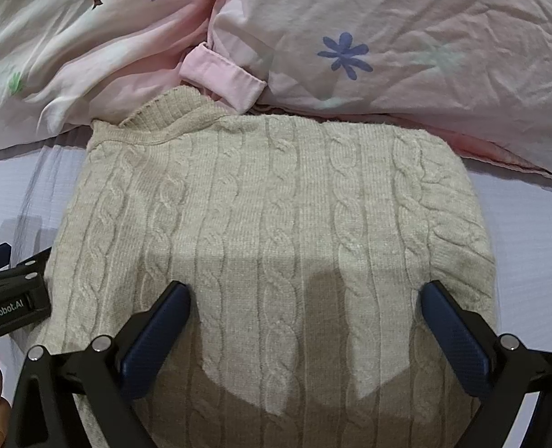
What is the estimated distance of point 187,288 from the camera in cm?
11.1

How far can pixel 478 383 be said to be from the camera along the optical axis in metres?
0.054

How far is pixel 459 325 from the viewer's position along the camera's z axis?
0.238 feet

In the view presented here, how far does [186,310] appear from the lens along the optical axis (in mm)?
108

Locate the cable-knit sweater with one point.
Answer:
[263,238]
